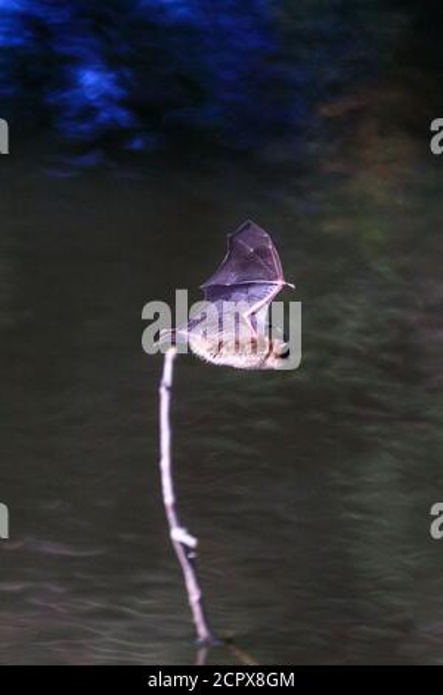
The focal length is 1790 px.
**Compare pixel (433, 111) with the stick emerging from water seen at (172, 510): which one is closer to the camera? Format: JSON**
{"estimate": "stick emerging from water seen at (172, 510)"}

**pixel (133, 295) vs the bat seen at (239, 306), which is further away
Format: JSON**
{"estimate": "pixel (133, 295)"}

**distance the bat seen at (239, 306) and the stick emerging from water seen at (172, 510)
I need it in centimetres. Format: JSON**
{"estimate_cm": 20.8}

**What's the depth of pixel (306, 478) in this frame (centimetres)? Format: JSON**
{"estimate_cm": 103.0}

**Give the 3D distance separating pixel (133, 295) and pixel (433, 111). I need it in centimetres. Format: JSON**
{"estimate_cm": 29.6}

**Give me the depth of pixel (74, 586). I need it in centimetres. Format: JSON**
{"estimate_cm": 92.9}

